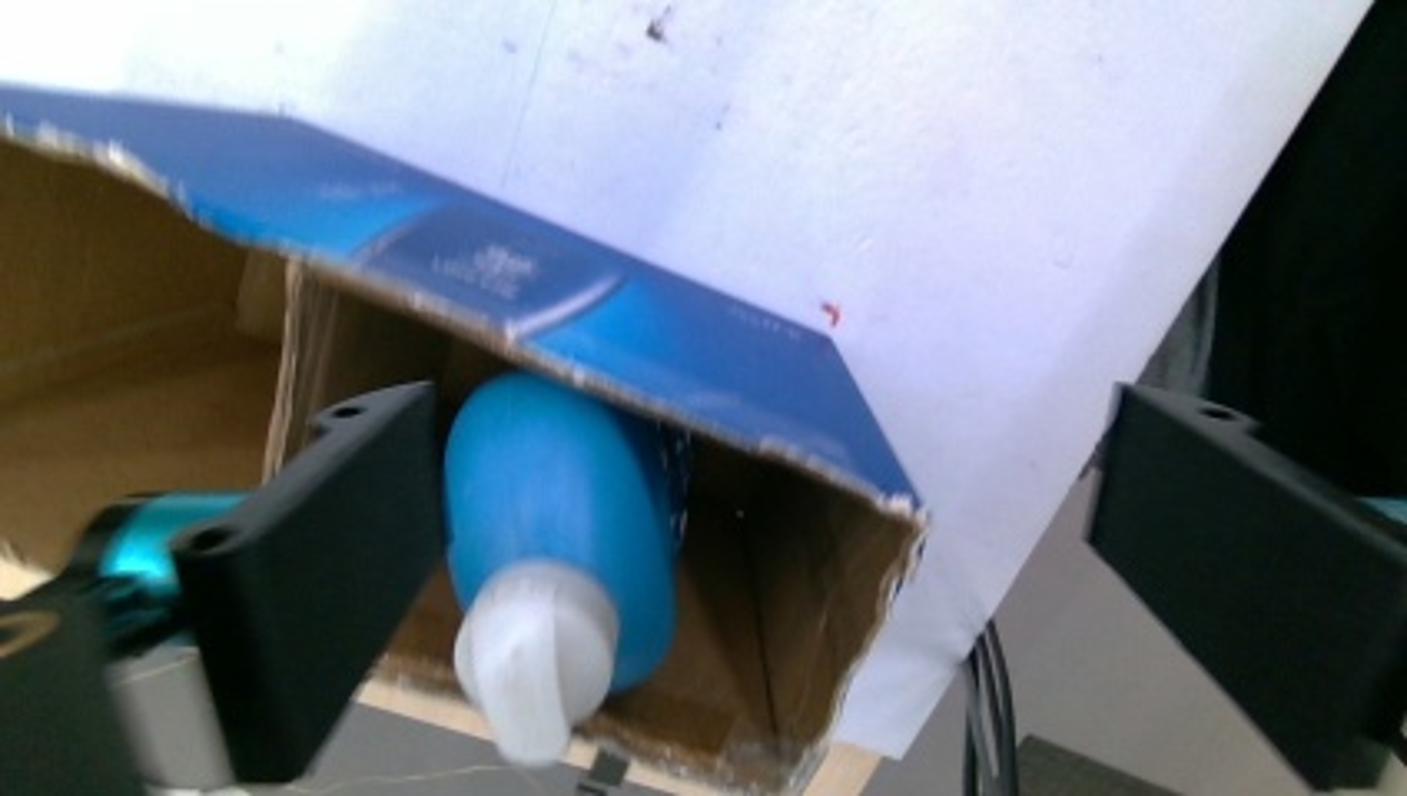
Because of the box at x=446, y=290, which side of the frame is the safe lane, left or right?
right
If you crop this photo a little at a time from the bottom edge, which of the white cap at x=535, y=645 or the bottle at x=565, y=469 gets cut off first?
the white cap
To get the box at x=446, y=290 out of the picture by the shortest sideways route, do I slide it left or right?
left
